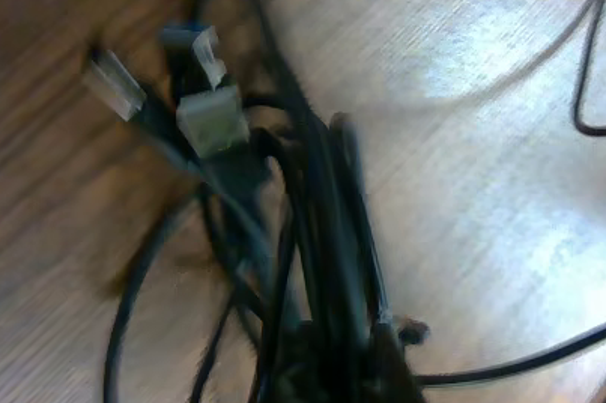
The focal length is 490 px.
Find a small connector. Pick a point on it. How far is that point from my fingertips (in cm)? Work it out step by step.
Where the fingertips would meet: pixel (352, 349), depth: about 9.5 cm
Small connector: pixel (107, 78), depth: about 13.3 cm
Ahead = object depth - fingertip depth = 13.3 - 9.5 = 3.8 cm
Right of the fingertips: about -6.8 cm
Down from the fingertips: about -6.1 cm
Straight-line distance = sqrt(ahead^2 + right^2 + down^2) = sqrt(3.8^2 + (-6.8)^2 + (-6.1)^2) = 9.9 cm
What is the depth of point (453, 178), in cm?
20.7
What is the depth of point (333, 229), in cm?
9.6
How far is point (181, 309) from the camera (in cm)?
16.0
